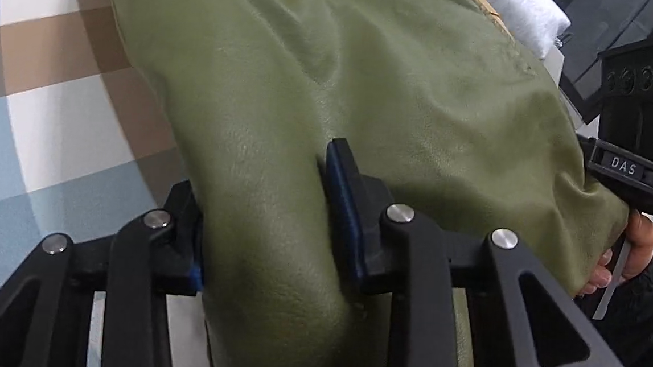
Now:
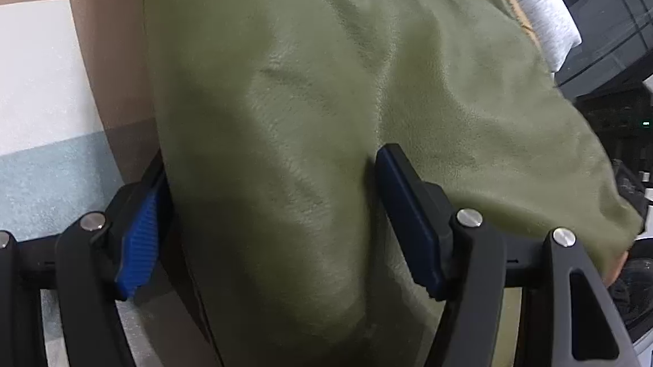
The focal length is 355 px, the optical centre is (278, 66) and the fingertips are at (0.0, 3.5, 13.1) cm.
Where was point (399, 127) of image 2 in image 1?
[347, 124]
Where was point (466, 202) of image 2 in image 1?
[416, 192]
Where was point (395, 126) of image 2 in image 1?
[343, 124]
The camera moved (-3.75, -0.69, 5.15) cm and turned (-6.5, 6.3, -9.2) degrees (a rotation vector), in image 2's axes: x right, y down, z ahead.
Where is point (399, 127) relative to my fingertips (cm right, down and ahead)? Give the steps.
Same point in image 1: (347, 124)
Lens distortion: small
With the camera's turn undone = (347, 124) rotated by (6.5, -6.3, 9.2) degrees = (300, 90)
Shift in x = 300 - 399 = -99 px
Pixels from centre = 300 - 278 = 22 px
Depth = (focal length * move right - pixels from centre * move ahead) / shift = (355 * (-3.75) - 22 * 5.15) / (-99) = (-1331.25 - 113.3) / (-99) = -1444.55 / (-99) = 14.6 cm
Right of the camera: about 5.2 cm
Down from the camera: about 2.6 cm
Offset = (right, down, depth) - fingertips = (5.2, 2.6, 14.6) - (0.0, 3.5, 13.1) = (5.2, -0.9, 1.5) cm
Is that point where the fingertips would close? no
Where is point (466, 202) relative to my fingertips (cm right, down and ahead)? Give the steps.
Same point in image 1: (416, 192)
Lens distortion: too large to triangulate
Depth: about 12.5 cm
Right of the camera: about 7.9 cm
Down from the camera: about 5.7 cm
Offset = (right, down, depth) - fingertips = (7.9, 5.7, 12.5) - (0.0, 3.5, 13.1) = (7.9, 2.2, -0.6) cm
Is that point where the fingertips would close? no
